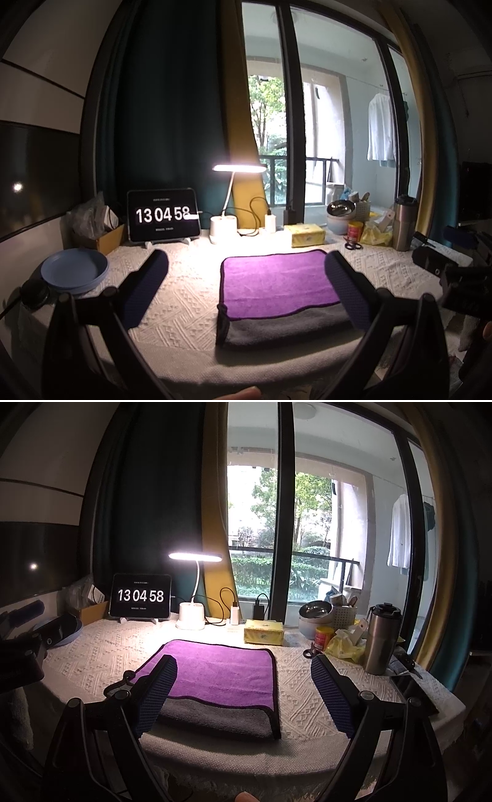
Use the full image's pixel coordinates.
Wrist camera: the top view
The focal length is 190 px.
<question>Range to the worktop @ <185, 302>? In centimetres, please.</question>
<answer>30.9 centimetres</answer>
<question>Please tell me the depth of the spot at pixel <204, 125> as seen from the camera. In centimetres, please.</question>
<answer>61.5 centimetres</answer>
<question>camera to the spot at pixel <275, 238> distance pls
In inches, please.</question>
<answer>25.8 inches</answer>
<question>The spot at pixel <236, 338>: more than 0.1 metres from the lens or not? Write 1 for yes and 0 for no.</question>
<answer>1</answer>
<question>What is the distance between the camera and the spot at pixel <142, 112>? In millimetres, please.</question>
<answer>570 millimetres</answer>
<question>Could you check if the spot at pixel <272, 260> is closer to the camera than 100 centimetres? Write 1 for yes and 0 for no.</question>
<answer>1</answer>
